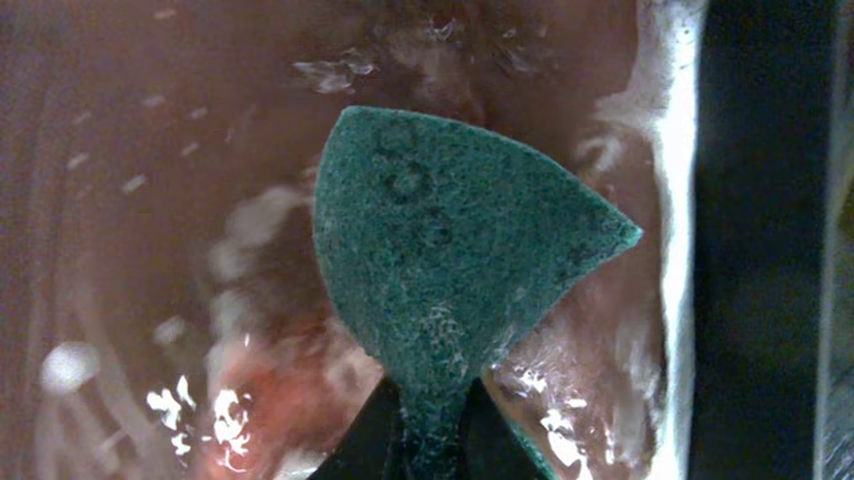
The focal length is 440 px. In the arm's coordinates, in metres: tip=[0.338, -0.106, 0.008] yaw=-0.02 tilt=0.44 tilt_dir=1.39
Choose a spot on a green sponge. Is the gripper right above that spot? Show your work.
Green sponge: pixel (454, 279)
Going straight down, the gripper lands at: (426, 394)
Error right in the image ≈ 0.004 m
Error up in the image ≈ 0.027 m
Image right, in the arm's axes = (cos(yaw), sin(yaw)) = (cos(-0.02), sin(-0.02)) = (1.000, -0.020)
Image up, in the arm's axes = (-sin(yaw), cos(yaw)) = (0.020, 1.000)
Move = error right · image right + error up · image up = 0.004 · (1.000, -0.020) + 0.027 · (0.020, 1.000) = (0.005, 0.027) m
New position = tip + move = (0.338, -0.106) + (0.005, 0.027) = (0.343, -0.079) m
Length of the move = √(0.005² + 0.027²) = 0.027 m
Lined up (within 0.02 m)? 0.027 ≥ 0.02, so no
